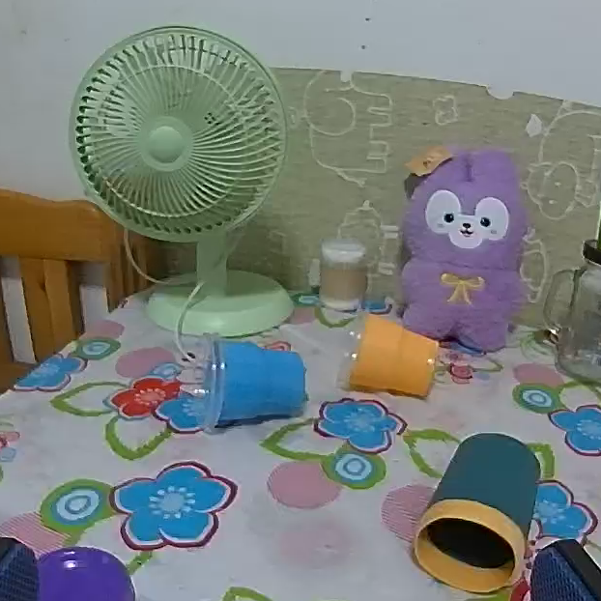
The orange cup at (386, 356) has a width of 0.080 meters.
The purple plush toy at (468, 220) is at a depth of 0.601 meters.
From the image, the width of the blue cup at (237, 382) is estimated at 0.063 meters.
